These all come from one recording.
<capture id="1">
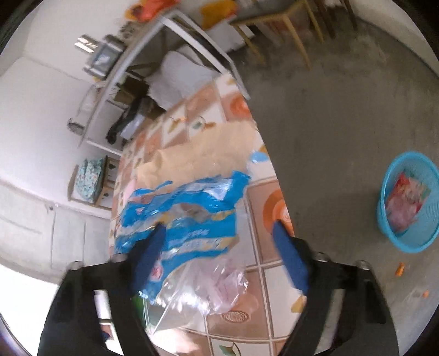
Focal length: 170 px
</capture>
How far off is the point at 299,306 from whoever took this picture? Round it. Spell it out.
Five inches.
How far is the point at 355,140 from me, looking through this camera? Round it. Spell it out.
Nineteen inches.
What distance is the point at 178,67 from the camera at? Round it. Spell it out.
Forty-five inches.
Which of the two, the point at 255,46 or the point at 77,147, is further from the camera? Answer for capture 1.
The point at 77,147.
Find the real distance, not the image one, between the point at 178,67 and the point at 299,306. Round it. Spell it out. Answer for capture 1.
Sixty inches.
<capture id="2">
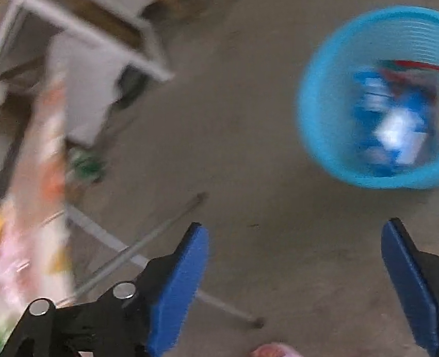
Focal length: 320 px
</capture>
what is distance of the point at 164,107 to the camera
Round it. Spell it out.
Forty-six inches.
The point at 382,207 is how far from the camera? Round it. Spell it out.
Twenty inches.
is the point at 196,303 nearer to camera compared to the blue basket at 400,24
No.
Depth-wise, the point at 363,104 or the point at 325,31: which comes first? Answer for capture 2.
The point at 363,104.
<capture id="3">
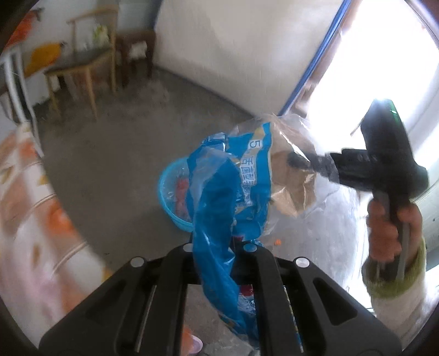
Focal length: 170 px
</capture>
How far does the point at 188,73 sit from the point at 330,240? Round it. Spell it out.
Sixty-five inches.
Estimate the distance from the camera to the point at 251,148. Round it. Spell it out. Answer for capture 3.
Five inches.
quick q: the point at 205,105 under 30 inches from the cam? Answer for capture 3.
No.
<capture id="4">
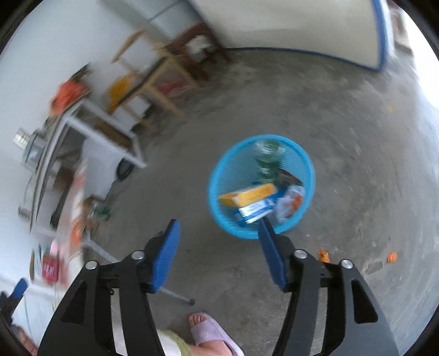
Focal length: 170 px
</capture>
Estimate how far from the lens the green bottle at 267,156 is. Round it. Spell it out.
Fourteen inches.
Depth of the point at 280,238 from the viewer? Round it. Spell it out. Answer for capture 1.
Four inches.
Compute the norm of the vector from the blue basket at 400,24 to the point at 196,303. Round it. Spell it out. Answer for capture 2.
Thirty inches.
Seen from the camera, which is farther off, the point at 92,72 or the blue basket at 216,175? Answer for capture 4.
The point at 92,72.
